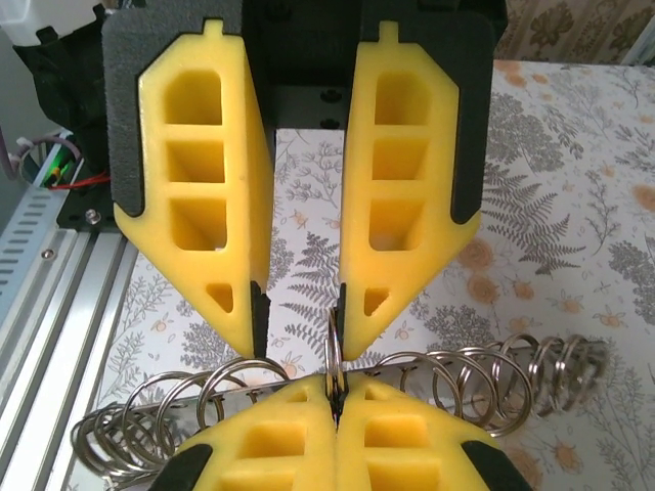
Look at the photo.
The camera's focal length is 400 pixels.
(1) Operator question: is the metal strip at pixel <28, 470> to the gripper's left in this view? Return JSON.
Solution: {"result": true}
(2) How far should I advance the hand so its fingertips are level with the metal strip at pixel <28, 470>? (in centimeters) Return JSON.
Solution: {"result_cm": 11}
(3) Gripper vs the metal strip at pixel <28, 470> in the camera picture: move up or move down to point straight at it? Return JSON.
Solution: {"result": "down"}
